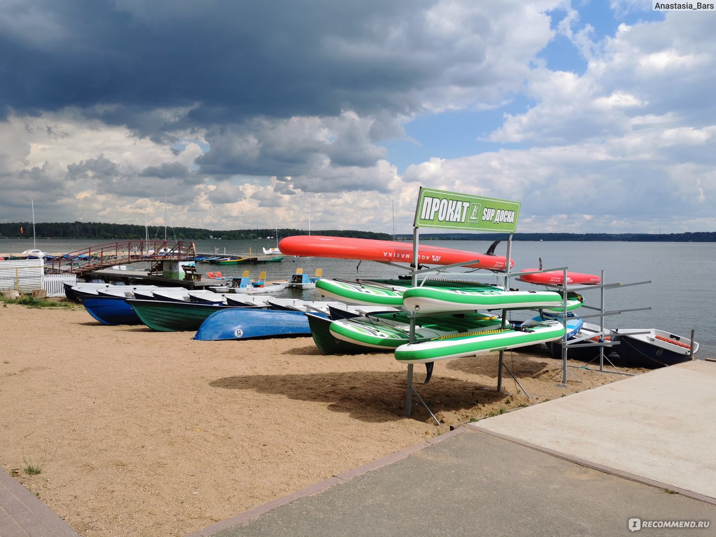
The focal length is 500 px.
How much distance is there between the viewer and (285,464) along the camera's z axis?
501cm

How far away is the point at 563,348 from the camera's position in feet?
32.0

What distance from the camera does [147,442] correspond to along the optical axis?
5.41 meters

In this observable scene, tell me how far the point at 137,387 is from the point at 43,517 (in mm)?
4044

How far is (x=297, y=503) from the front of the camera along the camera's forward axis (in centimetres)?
404

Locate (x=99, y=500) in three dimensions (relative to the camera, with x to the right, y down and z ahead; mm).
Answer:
(-2111, 1892, 4109)

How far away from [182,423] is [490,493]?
145 inches

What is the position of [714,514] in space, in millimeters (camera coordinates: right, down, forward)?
(2800, 1933, 3953)

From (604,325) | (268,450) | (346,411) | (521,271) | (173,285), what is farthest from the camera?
(173,285)

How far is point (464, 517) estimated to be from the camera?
12.8 feet

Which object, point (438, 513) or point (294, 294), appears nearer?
point (438, 513)

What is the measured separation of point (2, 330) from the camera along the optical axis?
43.2ft

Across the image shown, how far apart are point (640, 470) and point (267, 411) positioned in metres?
4.35

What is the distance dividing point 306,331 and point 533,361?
6.03 meters

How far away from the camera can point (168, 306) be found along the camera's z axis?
14672 millimetres

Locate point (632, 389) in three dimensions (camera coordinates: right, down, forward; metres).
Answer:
(4.48, 1.97, 8.21)

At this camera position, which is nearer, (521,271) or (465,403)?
(465,403)

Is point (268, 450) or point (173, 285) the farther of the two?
point (173, 285)

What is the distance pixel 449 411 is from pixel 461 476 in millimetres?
2771

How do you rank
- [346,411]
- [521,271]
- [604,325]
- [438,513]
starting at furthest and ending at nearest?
1. [604,325]
2. [521,271]
3. [346,411]
4. [438,513]

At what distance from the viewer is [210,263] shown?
71.4 metres

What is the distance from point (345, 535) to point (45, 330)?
13185mm

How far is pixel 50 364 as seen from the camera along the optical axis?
9.10 meters
